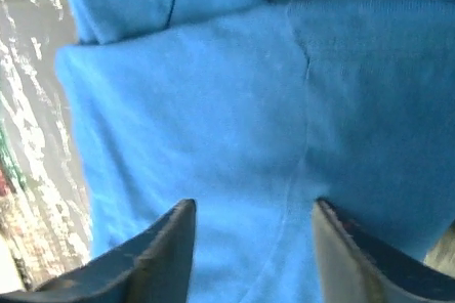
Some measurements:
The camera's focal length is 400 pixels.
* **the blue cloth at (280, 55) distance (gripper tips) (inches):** 2.2
